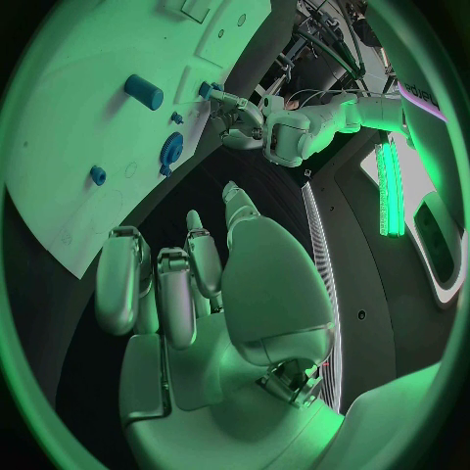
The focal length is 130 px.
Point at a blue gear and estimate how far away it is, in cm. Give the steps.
Position in the image: (171, 149)
Edges: (160, 172), (181, 133)
Size in the image = √((181 - 160)² + (172 - 133)²) = 44 px
Real size ≈ 7.7 cm
Distance = focal length × real size / size in the image = 130 × 7.7 / 44 = 22.8 cm
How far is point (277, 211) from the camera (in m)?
1.592
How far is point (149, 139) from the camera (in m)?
0.155
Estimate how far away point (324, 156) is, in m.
2.350
